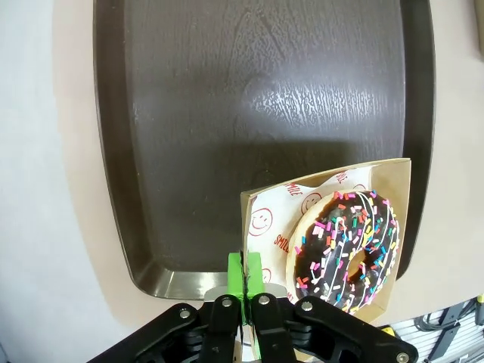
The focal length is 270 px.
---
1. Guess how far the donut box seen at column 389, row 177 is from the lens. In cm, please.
17.8cm.
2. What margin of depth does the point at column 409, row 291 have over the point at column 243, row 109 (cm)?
6.7cm.
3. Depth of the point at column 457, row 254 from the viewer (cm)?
27.1cm.
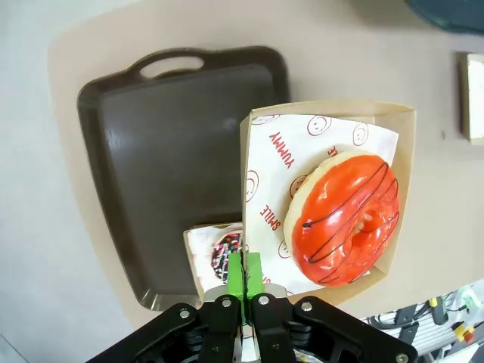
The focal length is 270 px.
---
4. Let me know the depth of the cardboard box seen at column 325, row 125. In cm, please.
14.8cm.
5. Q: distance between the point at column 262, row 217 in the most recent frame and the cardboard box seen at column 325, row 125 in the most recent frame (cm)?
6.3cm.
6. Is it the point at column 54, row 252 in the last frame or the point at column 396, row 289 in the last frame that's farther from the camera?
The point at column 54, row 252 in the last frame.
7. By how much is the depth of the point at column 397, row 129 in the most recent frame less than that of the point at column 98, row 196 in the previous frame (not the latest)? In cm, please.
8.2cm.
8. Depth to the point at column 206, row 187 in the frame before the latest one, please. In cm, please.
24.4cm.
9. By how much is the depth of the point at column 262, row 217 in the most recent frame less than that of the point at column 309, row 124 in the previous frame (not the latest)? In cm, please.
7.1cm.
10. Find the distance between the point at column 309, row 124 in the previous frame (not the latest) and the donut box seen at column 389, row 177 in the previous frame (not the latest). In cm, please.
8.1cm.
